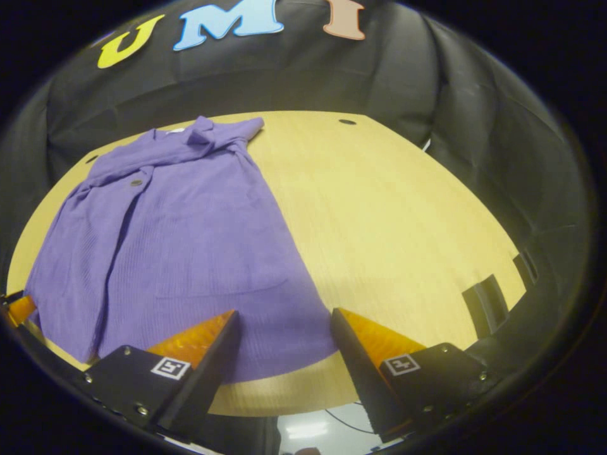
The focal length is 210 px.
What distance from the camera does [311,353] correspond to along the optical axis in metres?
0.12

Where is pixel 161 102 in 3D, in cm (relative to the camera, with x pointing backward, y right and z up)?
(-42.9, -46.3, 49.4)

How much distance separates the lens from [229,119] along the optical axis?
518mm

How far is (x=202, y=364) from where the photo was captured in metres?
0.07

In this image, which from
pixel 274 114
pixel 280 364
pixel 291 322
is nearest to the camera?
pixel 280 364

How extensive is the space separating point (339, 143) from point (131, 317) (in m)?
0.47

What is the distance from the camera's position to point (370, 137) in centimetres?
45.5

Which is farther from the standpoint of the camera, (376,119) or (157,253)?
(376,119)

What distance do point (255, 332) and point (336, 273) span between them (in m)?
0.09

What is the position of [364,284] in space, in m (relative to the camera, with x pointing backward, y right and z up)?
(-0.177, 0.058, -0.060)

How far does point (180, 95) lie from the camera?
17.19 inches

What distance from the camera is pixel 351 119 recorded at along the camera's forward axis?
1.867 ft

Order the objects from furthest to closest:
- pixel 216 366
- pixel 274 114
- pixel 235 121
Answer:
pixel 274 114 > pixel 235 121 > pixel 216 366

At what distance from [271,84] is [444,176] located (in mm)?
581

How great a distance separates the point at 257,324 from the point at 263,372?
0.04 metres

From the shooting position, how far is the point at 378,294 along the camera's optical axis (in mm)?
170

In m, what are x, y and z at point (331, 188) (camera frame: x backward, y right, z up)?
(-0.277, 0.039, 0.061)

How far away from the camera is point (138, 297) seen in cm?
12.5

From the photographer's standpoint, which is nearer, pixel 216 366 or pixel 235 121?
pixel 216 366

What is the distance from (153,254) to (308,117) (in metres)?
0.58

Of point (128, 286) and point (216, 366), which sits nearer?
point (216, 366)

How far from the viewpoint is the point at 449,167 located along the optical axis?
58.4 cm

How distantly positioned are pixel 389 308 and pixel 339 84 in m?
0.74
